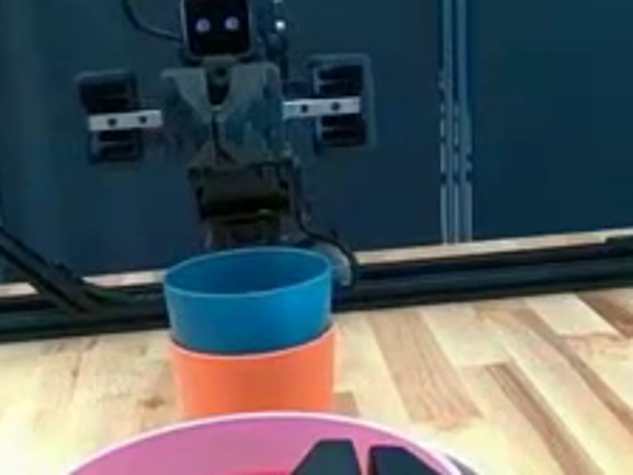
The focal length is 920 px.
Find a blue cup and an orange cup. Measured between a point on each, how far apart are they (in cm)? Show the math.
Blue cup: pixel (250, 315), depth ~ 39.0 cm
Orange cup: pixel (230, 385), depth ~ 39.8 cm
Offset across the image ~ 3.2 cm
Depth offset = 39.8 - 39.0 = 0.8 cm
Total distance = sqrt(offset across the image**2 + depth offset**2) = sqrt(3.2**2 + 0.8**2) = 3.3 cm
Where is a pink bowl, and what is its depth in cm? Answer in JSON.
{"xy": [216, 448], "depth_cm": 35.8}
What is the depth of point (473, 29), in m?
1.276
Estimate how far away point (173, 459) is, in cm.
35.4
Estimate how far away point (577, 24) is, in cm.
127.2
